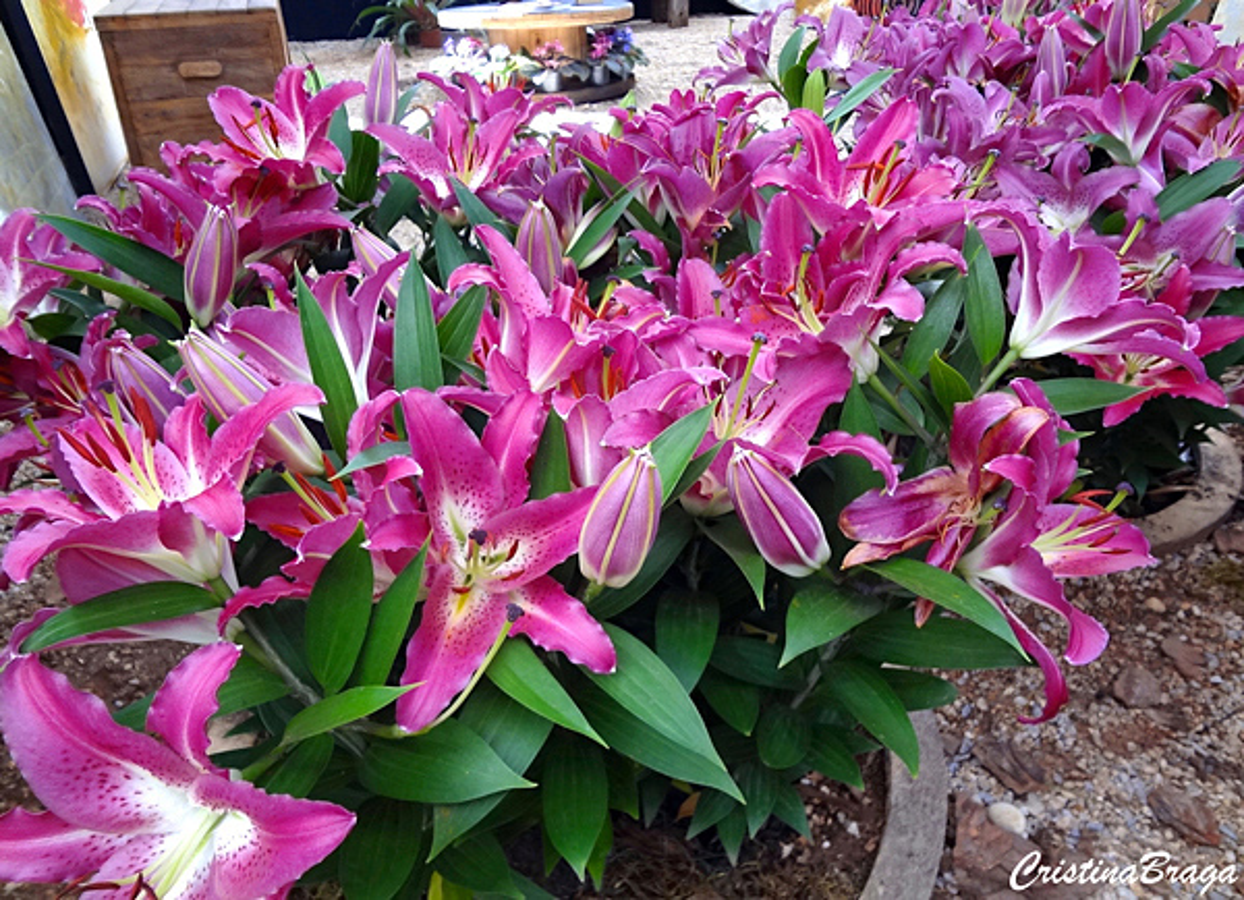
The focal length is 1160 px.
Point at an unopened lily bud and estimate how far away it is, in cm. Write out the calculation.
Pixel: (243, 392)
Edges: (183, 341), (322, 471)
Apparent size = sqrt((322 - 183)^2 + (471 - 341)^2) = 190 px
True size: about 10.4 cm
Distance from the camera = focal length * true size / apparent size = 1160 * 10.4 / 190 = 63.5 cm
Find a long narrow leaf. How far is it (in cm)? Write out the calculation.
Pixel: (121, 612)
Edges: (23, 641), (210, 592)
Apparent size = sqrt((210 - 23)^2 + (641 - 592)^2) = 193 px
True size: about 9.8 cm
Distance from the camera = focal length * true size / apparent size = 1160 * 9.8 / 193 = 58.9 cm
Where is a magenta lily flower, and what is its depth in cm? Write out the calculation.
Pixel: (490, 556)
Edges: (436, 718), (511, 399)
Apparent size = sqrt((511 - 436)^2 + (718 - 399)^2) = 328 px
True size: about 17.1 cm
Distance from the camera = focal length * true size / apparent size = 1160 * 17.1 / 328 = 60.5 cm
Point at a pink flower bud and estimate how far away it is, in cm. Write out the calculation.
Pixel: (623, 521)
Edges: (600, 583), (647, 451)
Apparent size = sqrt((647 - 600)^2 + (583 - 451)^2) = 140 px
True size: about 7.1 cm
Distance from the camera = focal length * true size / apparent size = 1160 * 7.1 / 140 = 58.8 cm
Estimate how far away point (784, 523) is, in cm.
64.2
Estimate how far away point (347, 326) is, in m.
0.693
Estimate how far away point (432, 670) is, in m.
0.590
